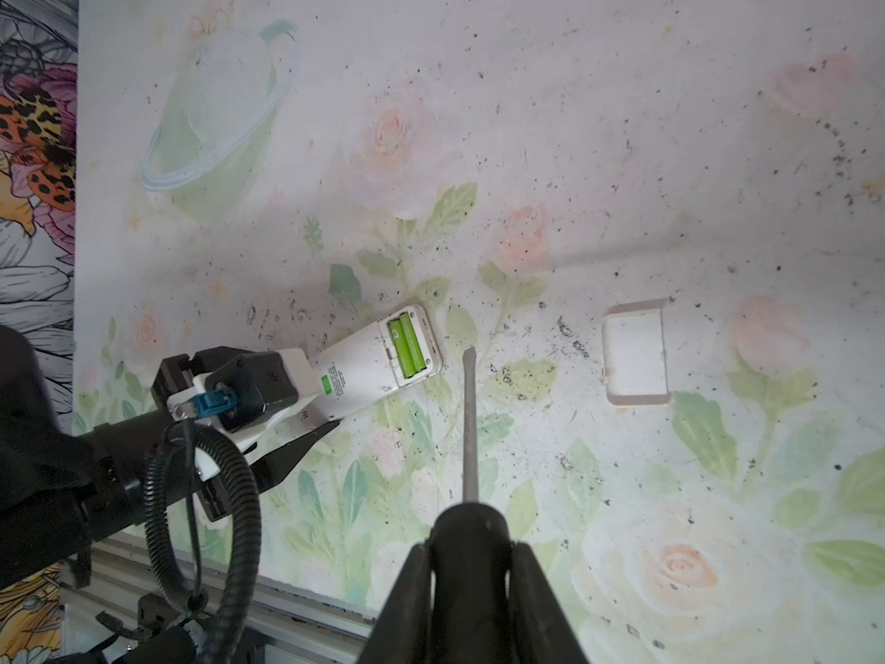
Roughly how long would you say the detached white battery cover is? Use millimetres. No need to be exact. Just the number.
61
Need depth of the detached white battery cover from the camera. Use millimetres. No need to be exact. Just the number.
237
